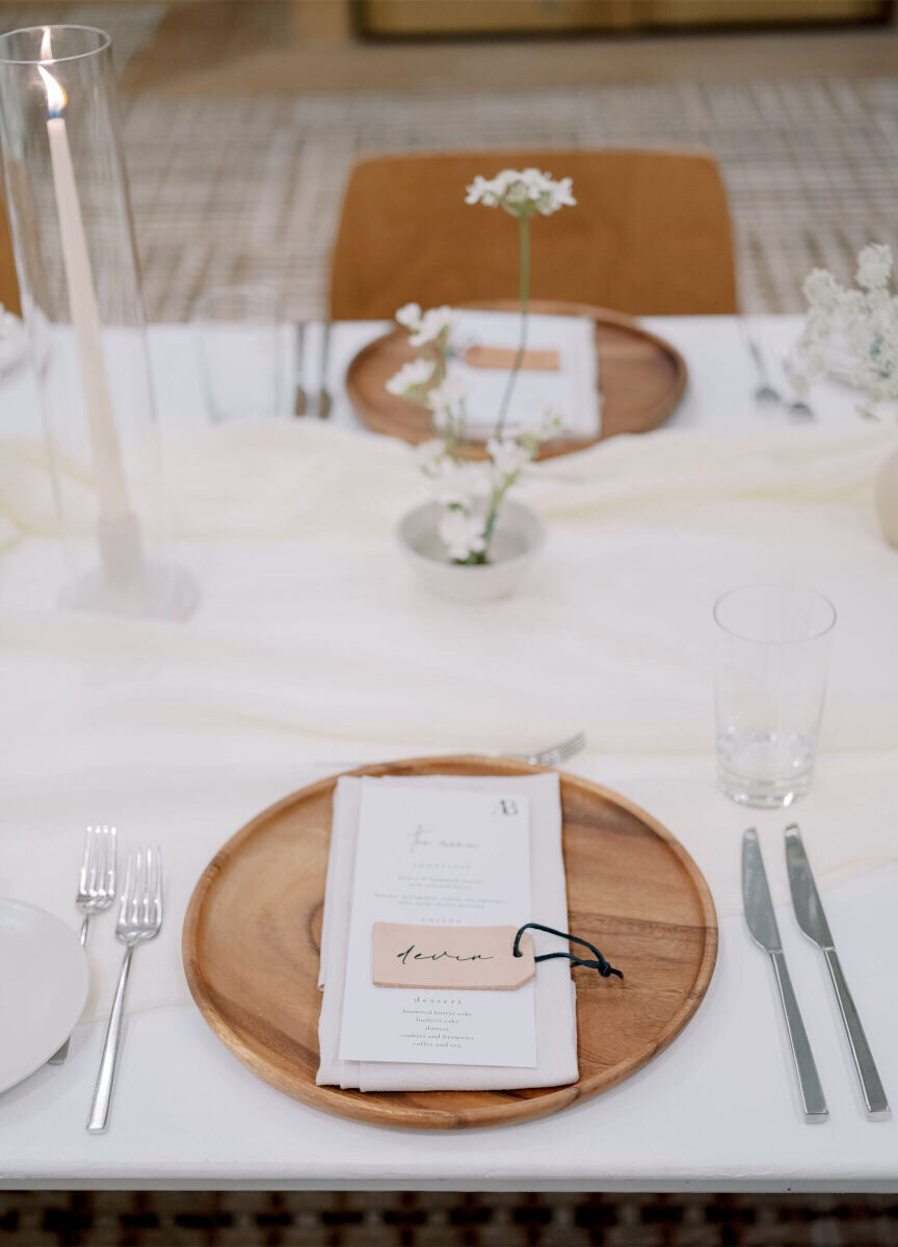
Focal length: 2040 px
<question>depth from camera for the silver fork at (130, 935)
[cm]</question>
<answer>about 127.7 cm</answer>
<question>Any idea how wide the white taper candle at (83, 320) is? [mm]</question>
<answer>about 19 mm</answer>
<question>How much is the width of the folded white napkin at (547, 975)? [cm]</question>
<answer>about 14.9 cm</answer>
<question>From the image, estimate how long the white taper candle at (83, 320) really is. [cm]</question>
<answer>about 33.7 cm</answer>
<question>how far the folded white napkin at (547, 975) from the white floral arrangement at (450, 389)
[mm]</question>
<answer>about 488 mm</answer>
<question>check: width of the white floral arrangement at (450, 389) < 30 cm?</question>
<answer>yes</answer>
